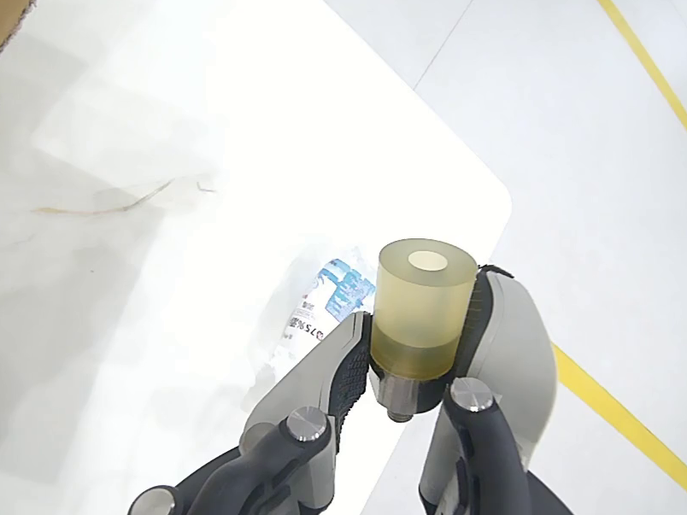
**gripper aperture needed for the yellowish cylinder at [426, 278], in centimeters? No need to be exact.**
2 centimeters

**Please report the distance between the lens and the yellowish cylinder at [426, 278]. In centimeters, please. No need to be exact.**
10 centimeters

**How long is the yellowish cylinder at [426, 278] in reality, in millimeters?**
36 millimeters

